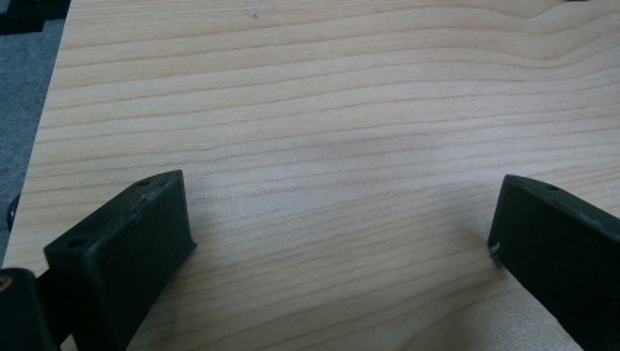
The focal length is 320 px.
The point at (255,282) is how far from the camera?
91 millimeters
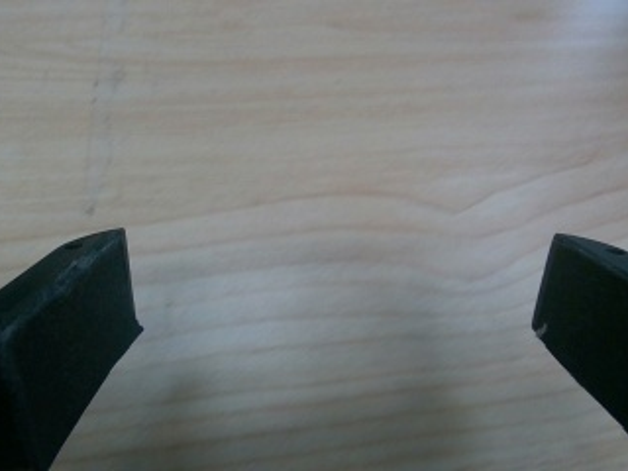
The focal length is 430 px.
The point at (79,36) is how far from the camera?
182 millimeters
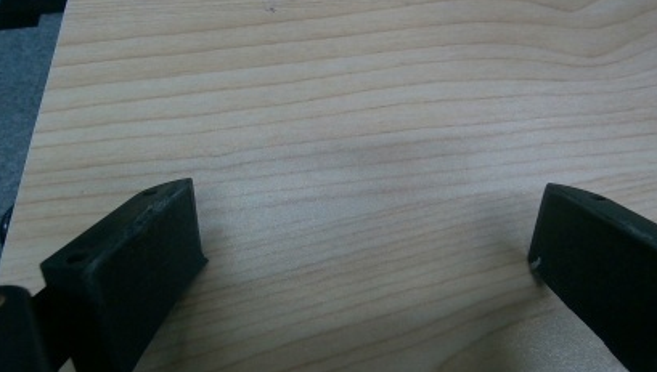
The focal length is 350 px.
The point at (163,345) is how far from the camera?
87 millimeters
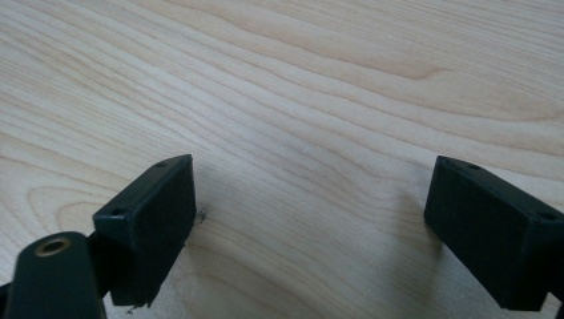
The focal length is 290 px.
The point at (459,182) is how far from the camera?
76 millimeters
